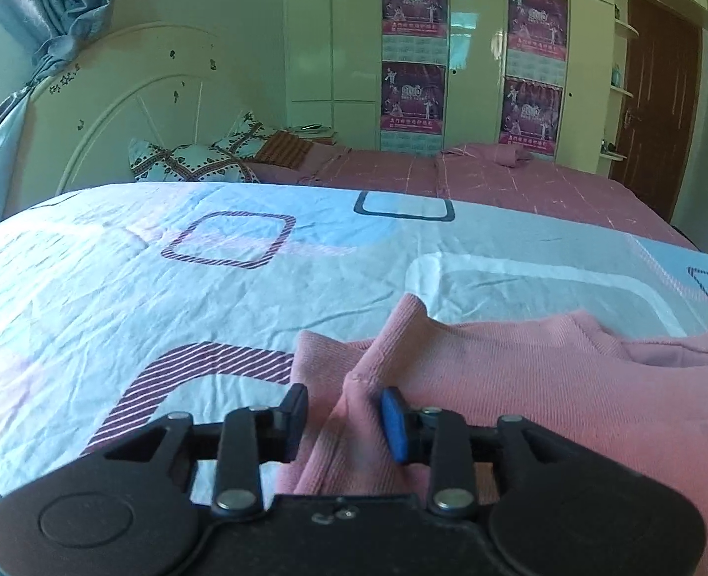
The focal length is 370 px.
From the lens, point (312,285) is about 0.27 m away.
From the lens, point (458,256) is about 0.31 m away.
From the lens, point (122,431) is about 0.15 m away.
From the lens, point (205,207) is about 0.39 m away.
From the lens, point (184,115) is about 1.13 m away.
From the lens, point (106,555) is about 0.04 m away.
